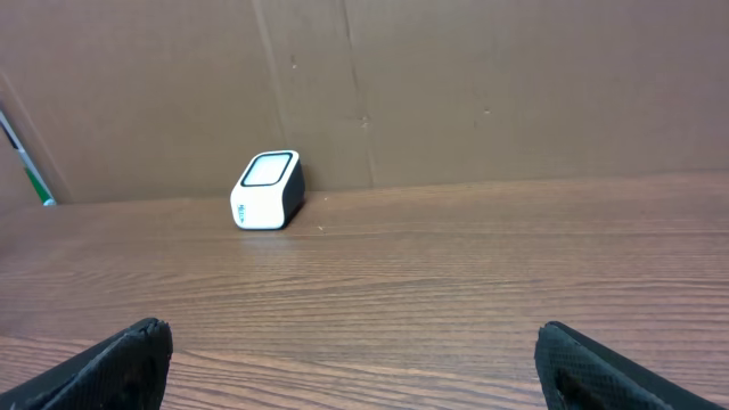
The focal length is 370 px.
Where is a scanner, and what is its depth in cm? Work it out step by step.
Position in the image: (268, 189)
Opposite edges: (232, 190), (305, 190)
Span in the image = 305 - 232 = 73 px
True span ~ 11.6 cm
Distance = focal length * true span / span in the image = 370 * 11.6 / 73 = 58.8 cm
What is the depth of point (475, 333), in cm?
32.7
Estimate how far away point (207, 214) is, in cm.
67.0
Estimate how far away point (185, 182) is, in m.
0.778
